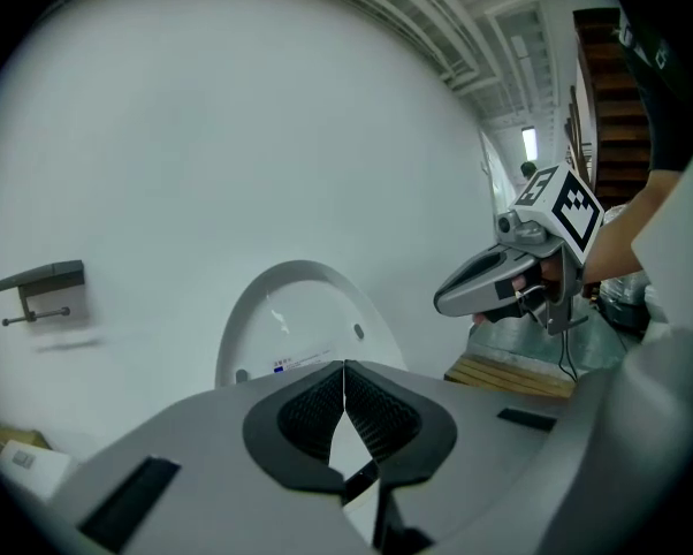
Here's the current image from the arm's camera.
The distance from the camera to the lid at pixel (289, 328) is 32.2 centimetres.
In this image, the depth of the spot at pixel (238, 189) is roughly 31.9 centimetres.
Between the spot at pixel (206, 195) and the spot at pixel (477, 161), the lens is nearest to the spot at pixel (206, 195).
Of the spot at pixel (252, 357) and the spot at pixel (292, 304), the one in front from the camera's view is the spot at pixel (252, 357).
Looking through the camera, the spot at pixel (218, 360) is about 20.8 centimetres away.
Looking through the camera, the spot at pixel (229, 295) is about 33.2 centimetres away.
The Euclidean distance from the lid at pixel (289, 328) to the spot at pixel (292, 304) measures 4.8 centimetres.
